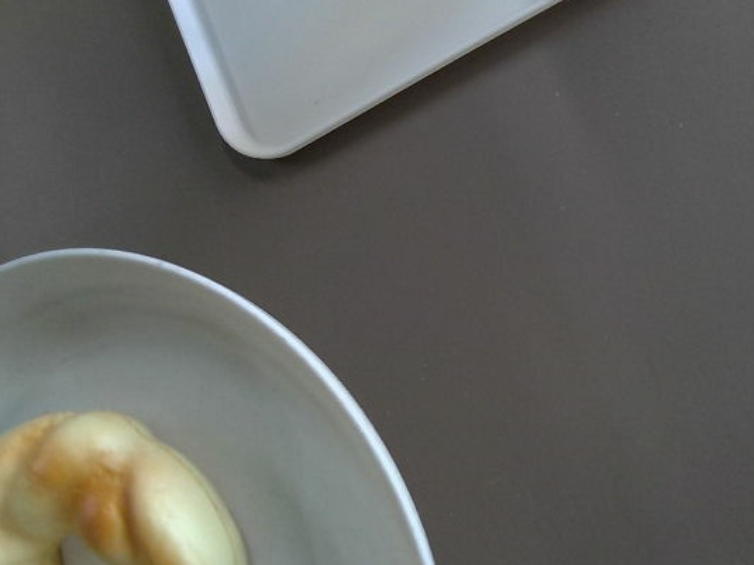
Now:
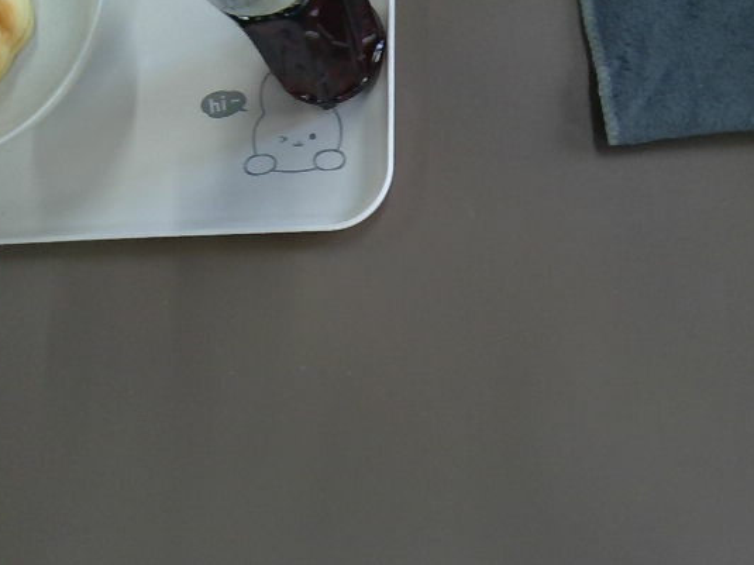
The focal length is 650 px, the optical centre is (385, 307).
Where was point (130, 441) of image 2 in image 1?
[564, 274]
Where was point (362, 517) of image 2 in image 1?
out of view
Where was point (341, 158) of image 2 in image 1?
out of view
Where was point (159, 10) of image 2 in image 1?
out of view
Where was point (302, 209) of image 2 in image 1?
out of view
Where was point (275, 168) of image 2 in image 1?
out of view
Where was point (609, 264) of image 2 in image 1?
out of view
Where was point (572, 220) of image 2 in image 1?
out of view
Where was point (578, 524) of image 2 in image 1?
out of view
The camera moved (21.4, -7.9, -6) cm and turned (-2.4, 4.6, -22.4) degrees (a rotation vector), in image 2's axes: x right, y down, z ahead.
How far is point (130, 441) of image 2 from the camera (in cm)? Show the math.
Match in image 1: (564, 274)
Lens distortion: small
With the camera's turn undone = (564, 274) rotated by (2.4, -4.6, 22.4) degrees = (515, 308)
Parallax in x = 515 - 130 = 385 px
Pixels from centre = 515 - 385 = 130 px
Depth = (focal length · move right - pixels from centre · move ahead) / parallax = (650 · 21.4 - 130 · (-6)) / 385 = (13910 - (-780)) / 385 = 14690 / 385 = 38.2 cm
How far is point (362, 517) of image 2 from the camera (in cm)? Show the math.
Match in image 1: out of view, so can't triangulate
Estimated depth ≈ 34.9 cm
